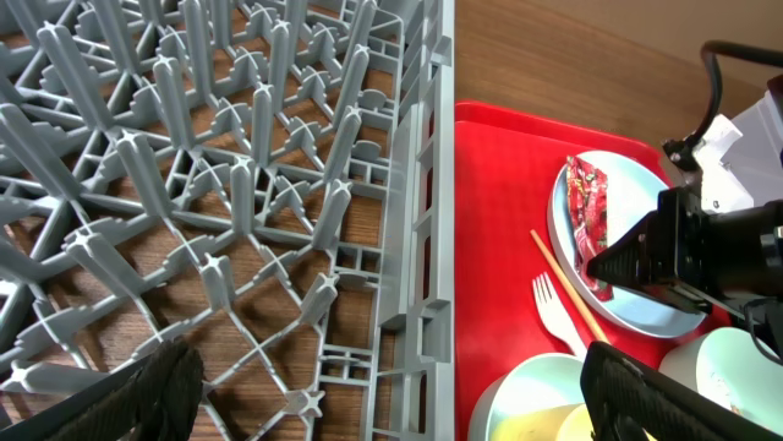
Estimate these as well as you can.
> How far would the fingers have to move in a straight line to touch the rack at 421,184?
around 17.6 cm
> Left or right: which way must the jaws travel to line up with the plate at 647,315?
right
> In the direction the fingers point, how far is the plate at 647,315 ahead of the jaws?
around 20.8 cm
